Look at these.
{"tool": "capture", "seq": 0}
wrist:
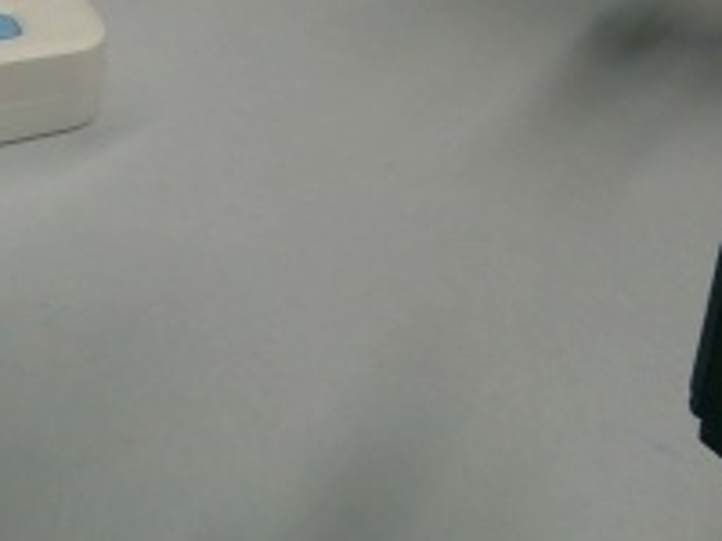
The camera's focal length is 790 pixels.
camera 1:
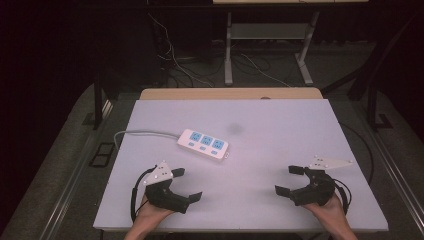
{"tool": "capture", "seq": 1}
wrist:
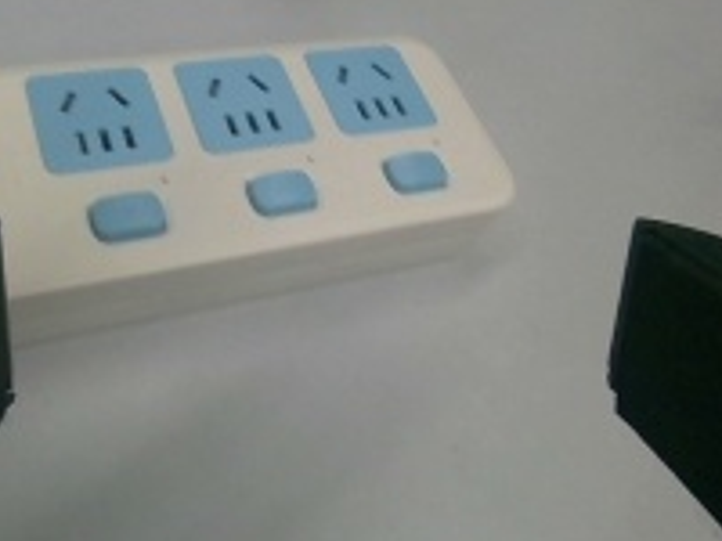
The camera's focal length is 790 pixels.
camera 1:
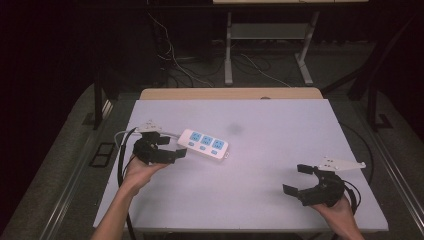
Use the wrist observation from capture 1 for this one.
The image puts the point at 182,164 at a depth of 20 cm.
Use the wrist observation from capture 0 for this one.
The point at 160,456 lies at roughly 16 cm from the camera.
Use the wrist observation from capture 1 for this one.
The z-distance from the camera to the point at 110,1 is 27 cm.
